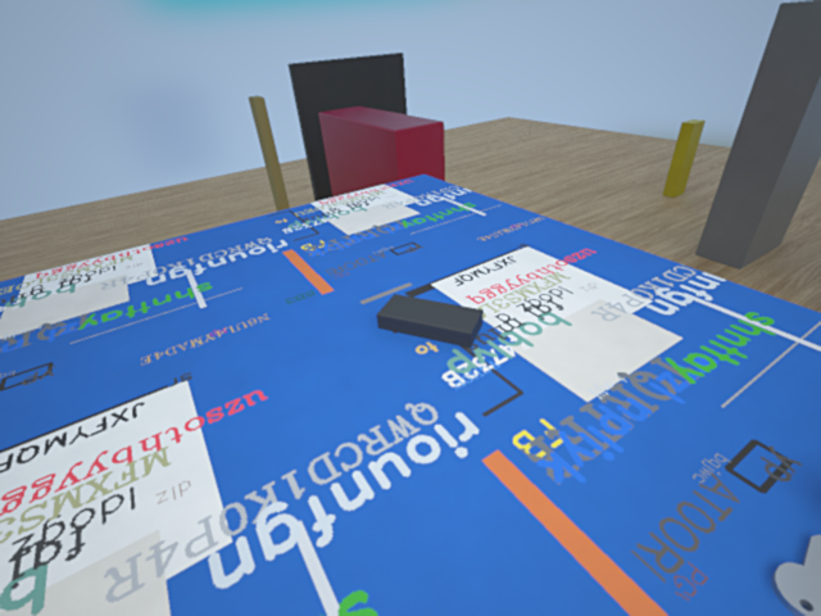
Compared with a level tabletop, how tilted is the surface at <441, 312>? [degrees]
0

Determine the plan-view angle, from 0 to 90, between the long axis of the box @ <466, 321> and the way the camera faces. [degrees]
64

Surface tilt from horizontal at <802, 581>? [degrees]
0

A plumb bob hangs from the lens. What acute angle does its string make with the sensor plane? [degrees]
33

